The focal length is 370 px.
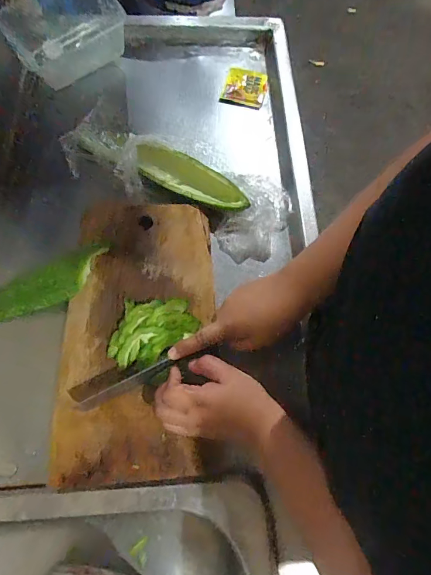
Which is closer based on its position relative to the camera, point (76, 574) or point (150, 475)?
point (150, 475)

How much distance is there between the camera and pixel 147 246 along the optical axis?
496 millimetres

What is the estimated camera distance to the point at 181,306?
45.3 cm

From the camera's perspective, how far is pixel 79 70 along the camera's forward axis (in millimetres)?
597

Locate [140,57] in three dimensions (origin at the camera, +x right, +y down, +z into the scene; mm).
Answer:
(-129, -394, 621)

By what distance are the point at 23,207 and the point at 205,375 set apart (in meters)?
0.390

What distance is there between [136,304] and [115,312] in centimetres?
3.2

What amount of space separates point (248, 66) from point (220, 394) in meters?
0.559

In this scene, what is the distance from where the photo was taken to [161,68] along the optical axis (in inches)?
24.63

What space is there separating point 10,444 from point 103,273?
0.896ft

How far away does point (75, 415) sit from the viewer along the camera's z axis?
0.418 metres

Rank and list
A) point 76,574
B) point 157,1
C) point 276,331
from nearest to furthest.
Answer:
point 276,331, point 76,574, point 157,1

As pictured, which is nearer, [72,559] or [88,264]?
[88,264]

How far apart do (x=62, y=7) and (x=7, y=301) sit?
49.7 cm

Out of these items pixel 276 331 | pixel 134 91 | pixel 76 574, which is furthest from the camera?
pixel 134 91

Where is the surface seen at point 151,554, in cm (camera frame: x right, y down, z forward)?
(-9.2, 38.4, 55.8)

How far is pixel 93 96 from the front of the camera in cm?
60.5

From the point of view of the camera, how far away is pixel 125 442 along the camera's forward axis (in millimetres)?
415

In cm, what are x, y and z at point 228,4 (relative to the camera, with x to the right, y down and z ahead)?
(3.1, -69.8, 88.5)

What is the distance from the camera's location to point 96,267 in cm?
47.6

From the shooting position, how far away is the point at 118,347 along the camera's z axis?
1.433ft

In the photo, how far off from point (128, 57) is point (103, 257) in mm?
375

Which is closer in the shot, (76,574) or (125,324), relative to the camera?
(125,324)
